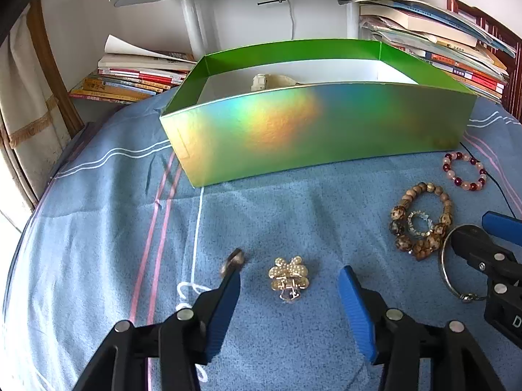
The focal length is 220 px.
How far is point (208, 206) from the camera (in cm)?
16.8
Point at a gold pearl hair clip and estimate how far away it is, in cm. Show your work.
Location: (289, 277)
Opposite edges: (284, 259), (294, 300)
Span in the image = √((294 - 284)² + (300 - 259)²) = 42 px
Physical span ≈ 2.4 cm
Depth = focal length · physical span / span in the image = 220 · 2.4 / 42 = 12.6 cm
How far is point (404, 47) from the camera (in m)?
0.283
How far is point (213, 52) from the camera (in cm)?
42.5
